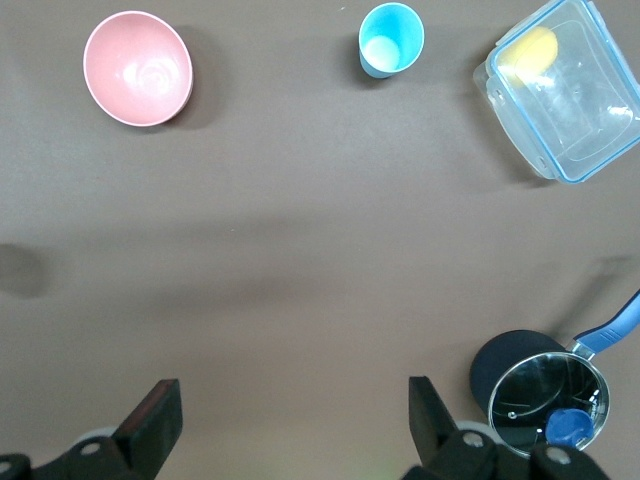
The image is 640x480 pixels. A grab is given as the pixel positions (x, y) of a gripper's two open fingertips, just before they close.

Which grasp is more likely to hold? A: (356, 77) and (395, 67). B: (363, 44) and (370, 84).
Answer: B

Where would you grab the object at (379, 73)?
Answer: [[371, 82], [379, 62]]

